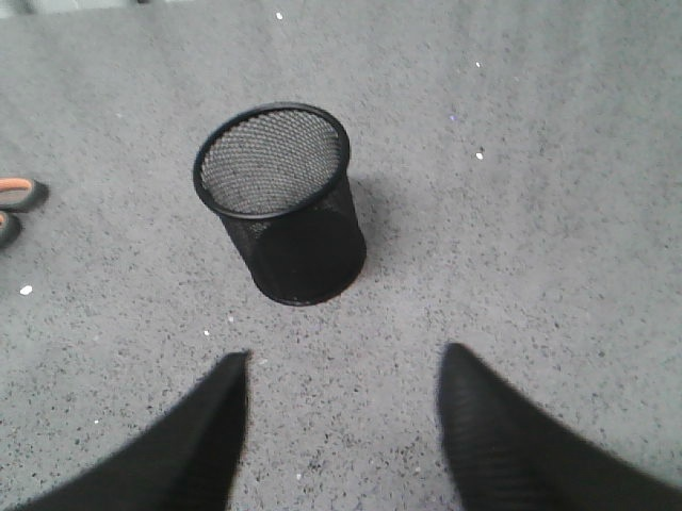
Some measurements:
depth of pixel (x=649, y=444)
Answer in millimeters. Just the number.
260
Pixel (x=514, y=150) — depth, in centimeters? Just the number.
39.3
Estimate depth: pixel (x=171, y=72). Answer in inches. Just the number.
20.8
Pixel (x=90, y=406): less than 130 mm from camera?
Nope
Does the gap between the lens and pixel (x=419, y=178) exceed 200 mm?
Yep
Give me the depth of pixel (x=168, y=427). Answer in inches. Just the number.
3.2
